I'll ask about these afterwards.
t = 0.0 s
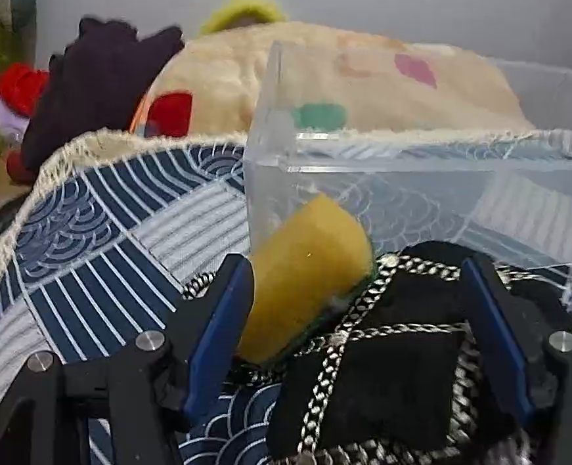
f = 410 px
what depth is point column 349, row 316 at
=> 15.3 centimeters
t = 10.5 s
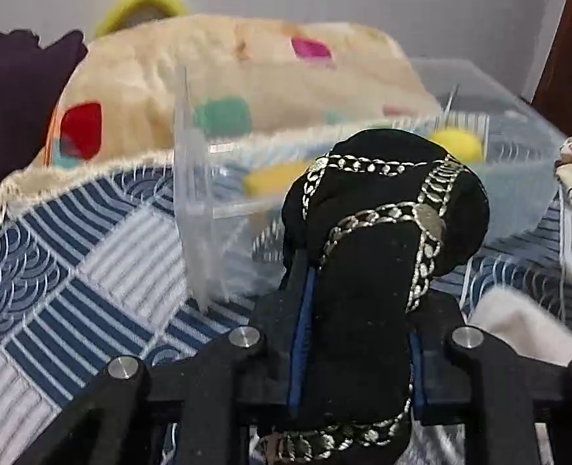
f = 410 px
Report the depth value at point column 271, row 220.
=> 18.9 centimeters
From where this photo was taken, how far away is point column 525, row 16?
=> 169.6 centimeters
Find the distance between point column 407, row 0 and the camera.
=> 150.2 centimeters
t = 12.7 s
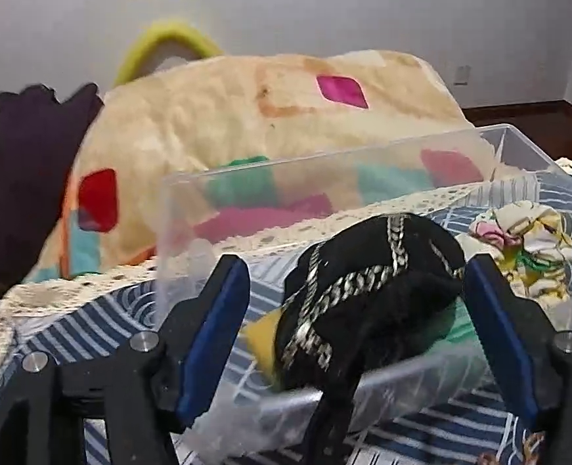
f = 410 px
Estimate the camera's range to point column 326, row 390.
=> 13.8 centimeters
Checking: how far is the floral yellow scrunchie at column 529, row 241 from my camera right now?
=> 20.8 centimeters
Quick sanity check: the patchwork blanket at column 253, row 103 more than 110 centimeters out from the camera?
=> No
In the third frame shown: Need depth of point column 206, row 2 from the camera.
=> 123.2 centimeters
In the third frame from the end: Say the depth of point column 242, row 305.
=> 10.8 centimeters
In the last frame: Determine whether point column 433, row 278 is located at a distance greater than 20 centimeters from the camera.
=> No
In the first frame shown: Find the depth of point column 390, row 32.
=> 139.7 centimeters
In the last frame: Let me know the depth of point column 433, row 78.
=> 76.7 centimeters
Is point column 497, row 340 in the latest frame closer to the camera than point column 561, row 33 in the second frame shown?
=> Yes
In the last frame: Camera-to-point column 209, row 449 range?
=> 17.7 centimeters
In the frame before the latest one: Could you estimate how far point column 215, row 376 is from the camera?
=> 7.7 centimeters
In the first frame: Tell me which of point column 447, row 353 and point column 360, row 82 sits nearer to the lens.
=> Point column 447, row 353
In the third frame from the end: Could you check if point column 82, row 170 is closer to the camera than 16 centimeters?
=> No
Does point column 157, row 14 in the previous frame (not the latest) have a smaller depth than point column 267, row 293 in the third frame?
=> No
